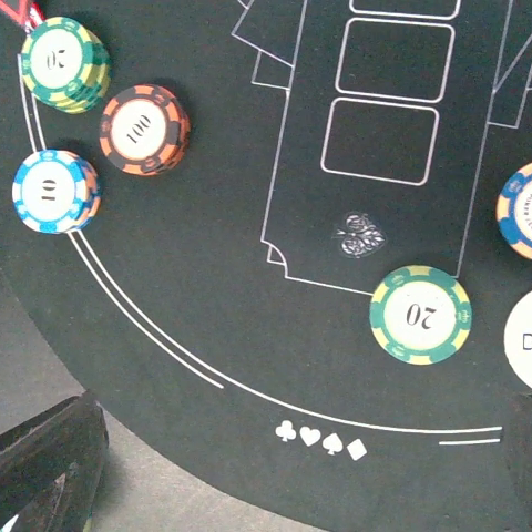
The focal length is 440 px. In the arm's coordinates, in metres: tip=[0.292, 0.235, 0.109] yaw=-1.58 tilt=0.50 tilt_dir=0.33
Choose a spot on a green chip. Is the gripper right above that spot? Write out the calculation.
Green chip: at (420, 305)
Where the gripper would land: (342, 346)
Gap right in the image ≈ 0.033 m
Gap up in the image ≈ 0.019 m
Image right, in the arm's axes = (cos(yaw), sin(yaw)) = (cos(-1.58), sin(-1.58)) = (-0.009, -1.000)
Image up, in the arm's axes = (-sin(yaw), cos(yaw)) = (1.000, -0.009)
Move = gap right · image right + gap up · image up = 0.033 · (-0.009, -1.000) + 0.019 · (1.000, -0.009) = (0.019, -0.033) m
Target = tip + move = (0.292, 0.235) + (0.019, -0.033) = (0.311, 0.202) m
Length of the move = √(0.019² + (-0.033)²) = 0.038 m
Lined up (within 0.02 m)? 0.038 ≥ 0.02, so no
